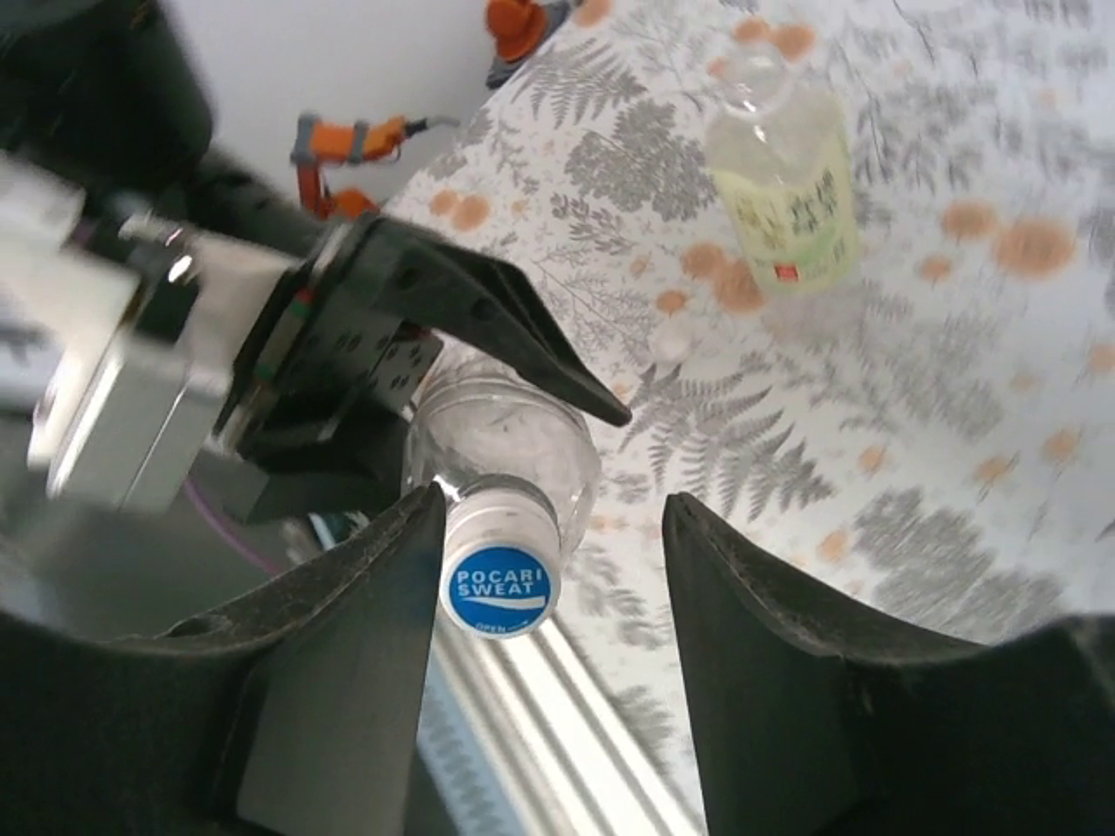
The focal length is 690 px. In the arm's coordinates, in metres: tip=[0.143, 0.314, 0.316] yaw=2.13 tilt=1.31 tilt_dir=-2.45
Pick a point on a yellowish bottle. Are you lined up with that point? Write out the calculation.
Yellowish bottle: pixel (788, 195)
Going straight down, the gripper lands at: (795, 636)
Offset right in the picture ≈ 0.048 m
Offset up in the picture ≈ 0.178 m
Picture right, in the arm's axes = (cos(yaw), sin(yaw)) = (cos(2.13), sin(2.13)) = (-0.531, 0.848)
Picture up, in the arm's axes = (-sin(yaw), cos(yaw)) = (-0.848, -0.531)
Move = offset right × picture right + offset up × picture up = 0.048 × (-0.531, 0.848) + 0.178 × (-0.848, -0.531) = (-0.176, -0.054) m
New position = tip + move = (0.143, 0.314) + (-0.176, -0.054) = (-0.033, 0.260) m
Distance to move = √((-0.176)² + (-0.054)²) = 0.184 m
Lined up (within 0.02 m)? 0.184 ≥ 0.02, so no
